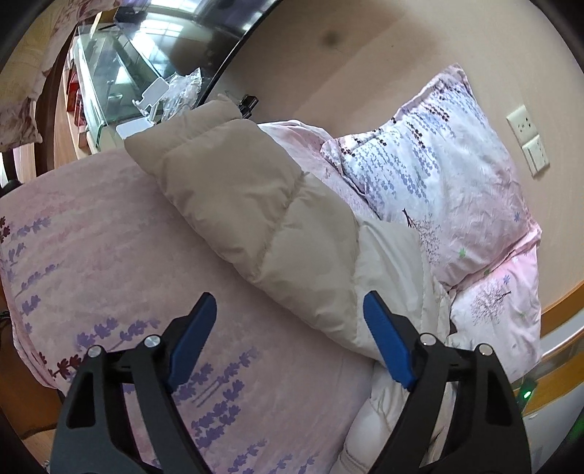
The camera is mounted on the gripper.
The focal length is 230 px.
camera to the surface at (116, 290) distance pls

About 107 mm.

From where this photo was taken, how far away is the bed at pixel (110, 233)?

About 116 mm.

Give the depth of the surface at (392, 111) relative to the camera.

About 444 mm.

